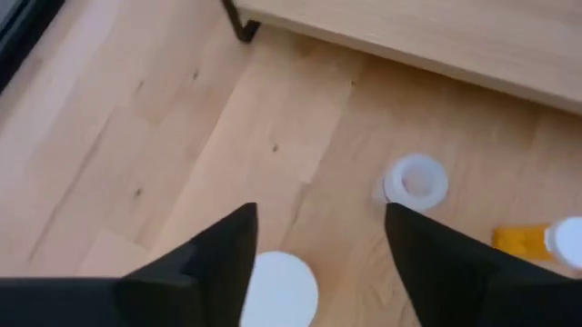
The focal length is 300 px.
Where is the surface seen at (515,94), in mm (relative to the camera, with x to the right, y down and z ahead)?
(149, -48, 195)

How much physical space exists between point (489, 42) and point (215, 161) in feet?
0.718

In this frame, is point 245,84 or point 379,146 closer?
point 379,146

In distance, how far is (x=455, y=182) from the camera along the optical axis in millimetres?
223

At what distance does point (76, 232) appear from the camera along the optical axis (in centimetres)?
23.9

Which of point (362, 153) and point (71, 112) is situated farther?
point (71, 112)

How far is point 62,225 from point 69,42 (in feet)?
0.587

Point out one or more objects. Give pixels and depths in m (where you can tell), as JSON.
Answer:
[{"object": "white cap", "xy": [279, 290], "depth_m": 0.154}, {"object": "clear bottle", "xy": [416, 178]}]

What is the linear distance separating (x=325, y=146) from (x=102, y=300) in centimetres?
21.1

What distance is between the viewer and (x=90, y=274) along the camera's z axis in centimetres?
23.0

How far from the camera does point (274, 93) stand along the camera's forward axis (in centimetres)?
25.4

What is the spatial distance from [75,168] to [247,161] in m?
0.153

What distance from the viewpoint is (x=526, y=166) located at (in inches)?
8.72

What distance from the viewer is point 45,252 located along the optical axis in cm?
23.7

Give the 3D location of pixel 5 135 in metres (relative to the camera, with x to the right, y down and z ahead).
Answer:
(-0.263, -0.028, 0.267)

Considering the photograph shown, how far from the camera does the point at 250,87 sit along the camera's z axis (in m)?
0.257

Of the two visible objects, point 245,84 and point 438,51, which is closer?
point 438,51

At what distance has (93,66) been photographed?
0.277m
